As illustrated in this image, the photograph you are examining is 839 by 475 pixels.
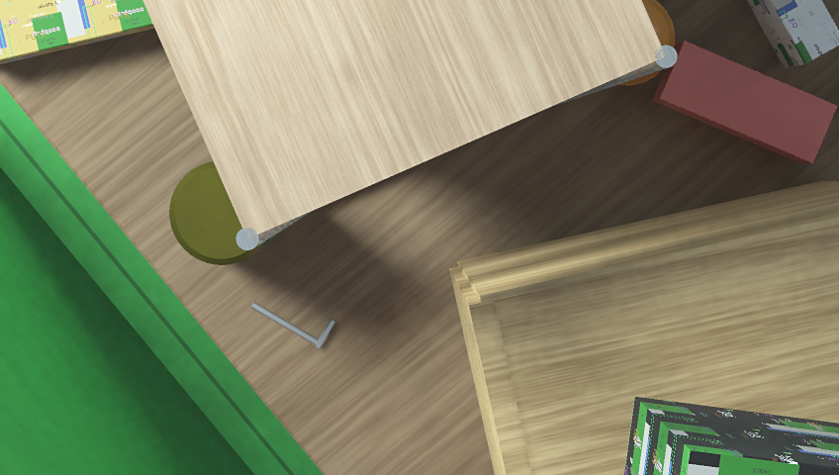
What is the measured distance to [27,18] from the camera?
163.7 centimetres

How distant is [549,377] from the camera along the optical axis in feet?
4.124

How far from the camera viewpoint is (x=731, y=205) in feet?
5.316

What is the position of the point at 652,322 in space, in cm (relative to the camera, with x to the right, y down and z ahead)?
(11.9, 4.3, 125.7)

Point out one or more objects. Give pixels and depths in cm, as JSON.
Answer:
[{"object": "hex key", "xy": [296, 329], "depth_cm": 167.7}]

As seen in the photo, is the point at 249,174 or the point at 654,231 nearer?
the point at 249,174

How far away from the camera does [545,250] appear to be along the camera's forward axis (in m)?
1.562

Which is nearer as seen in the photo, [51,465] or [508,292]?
[508,292]

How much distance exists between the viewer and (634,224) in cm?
165.7

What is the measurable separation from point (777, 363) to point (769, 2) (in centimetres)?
40.7

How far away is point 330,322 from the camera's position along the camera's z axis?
1678 millimetres

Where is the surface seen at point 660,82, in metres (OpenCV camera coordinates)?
(0.163, -0.105, 1.676)

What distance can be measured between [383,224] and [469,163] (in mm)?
71

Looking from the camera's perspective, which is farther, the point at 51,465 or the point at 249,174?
the point at 51,465

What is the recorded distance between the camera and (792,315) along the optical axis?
49.51 inches

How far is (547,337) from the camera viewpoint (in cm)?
125.6

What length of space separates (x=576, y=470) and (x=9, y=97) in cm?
138.8

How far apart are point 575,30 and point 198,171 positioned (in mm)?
598
